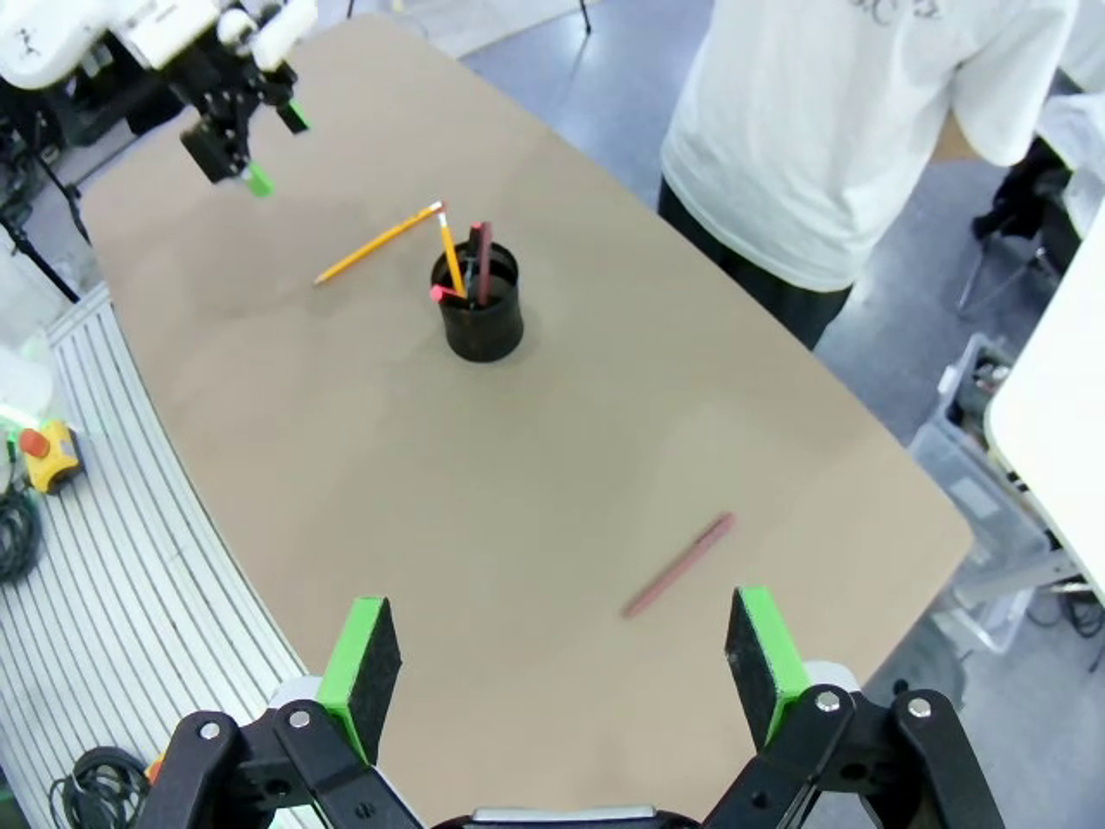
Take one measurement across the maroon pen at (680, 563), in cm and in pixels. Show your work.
Physical size ~ 14.2 cm
Opposite edges: (624, 617), (733, 513)
Apparent size = sqrt((733 - 624)**2 + (617 - 513)**2) = 151 px
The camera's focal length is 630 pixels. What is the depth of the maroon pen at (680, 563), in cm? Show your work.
Distance = focal length * physical size / apparent size = 630 * 14.2 / 151 = 59.2 cm
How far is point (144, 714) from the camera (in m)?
0.623
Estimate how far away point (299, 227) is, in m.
0.715
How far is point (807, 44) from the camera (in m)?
0.549
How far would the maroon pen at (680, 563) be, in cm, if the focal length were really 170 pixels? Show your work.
Distance = focal length * physical size / apparent size = 170 * 14.2 / 151 = 16.0 cm
